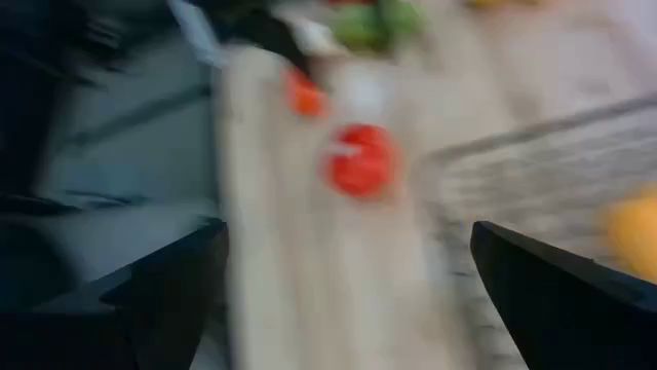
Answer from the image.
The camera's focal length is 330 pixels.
The z-distance from the camera to the point at (391, 131) is 408 millimeters.
Out of the point at (353, 23) and the point at (502, 162), closest to the camera is the point at (502, 162).
In this image, the depth of the point at (330, 237) is roughly 397 millimeters.
In this image, the point at (263, 65) is behind the point at (316, 157) by roughly 87 millimeters.
From the lens, the point at (280, 330) is about 386 millimeters away.
The direct distance between the point at (316, 157) and the point at (330, 237) works out to 106 millimeters.
